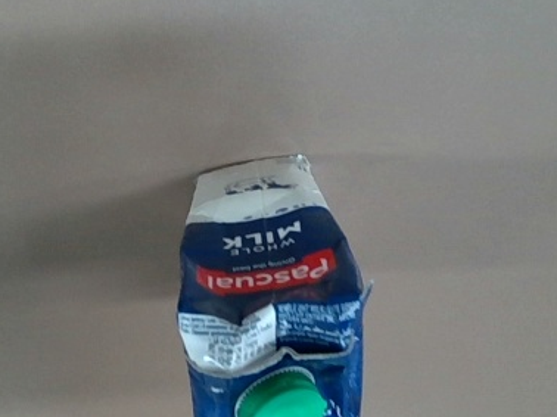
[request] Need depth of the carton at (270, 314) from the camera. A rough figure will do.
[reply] 18 cm.
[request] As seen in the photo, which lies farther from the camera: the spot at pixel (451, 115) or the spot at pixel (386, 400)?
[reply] I'd go with the spot at pixel (386, 400).
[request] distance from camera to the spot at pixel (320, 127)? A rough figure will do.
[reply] I'd estimate 37 cm.
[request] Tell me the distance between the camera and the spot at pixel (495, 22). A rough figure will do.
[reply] The depth is 35 cm.
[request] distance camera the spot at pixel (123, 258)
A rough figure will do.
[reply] Around 39 cm.
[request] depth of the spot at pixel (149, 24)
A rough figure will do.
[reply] Its depth is about 34 cm.
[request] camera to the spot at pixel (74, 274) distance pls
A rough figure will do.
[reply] It's roughly 39 cm from the lens.
